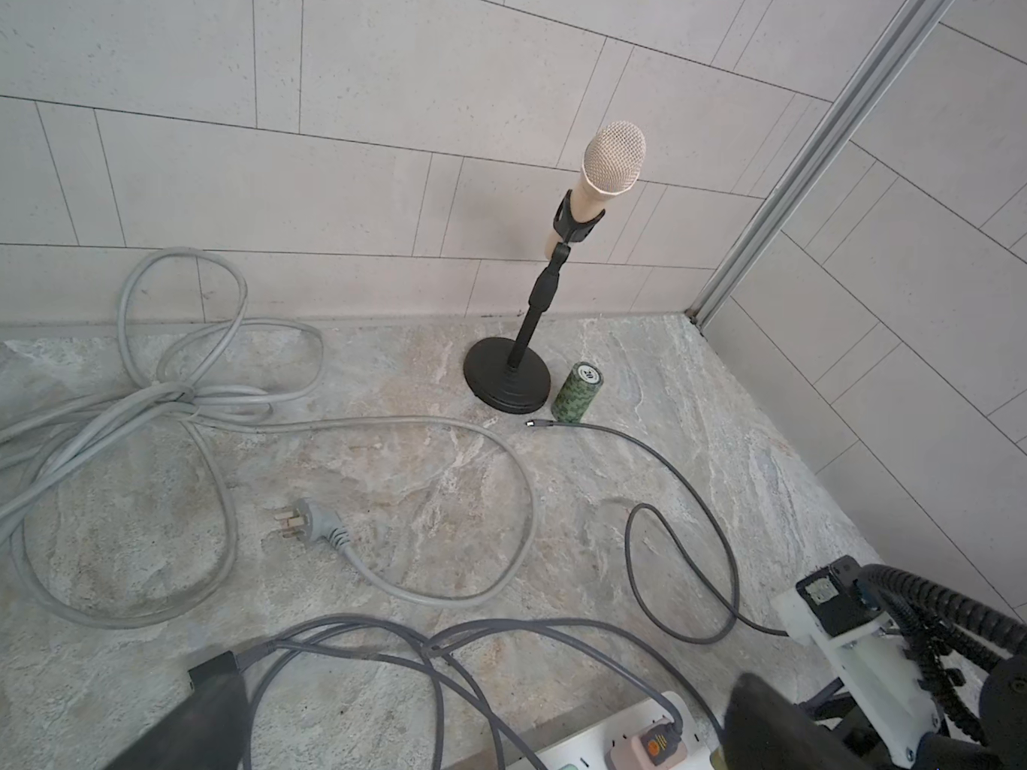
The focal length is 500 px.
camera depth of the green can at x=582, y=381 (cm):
57.2
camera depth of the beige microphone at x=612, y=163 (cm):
39.1
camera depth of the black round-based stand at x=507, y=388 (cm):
59.4
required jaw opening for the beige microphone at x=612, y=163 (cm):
4.5
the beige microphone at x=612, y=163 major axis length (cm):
8.5
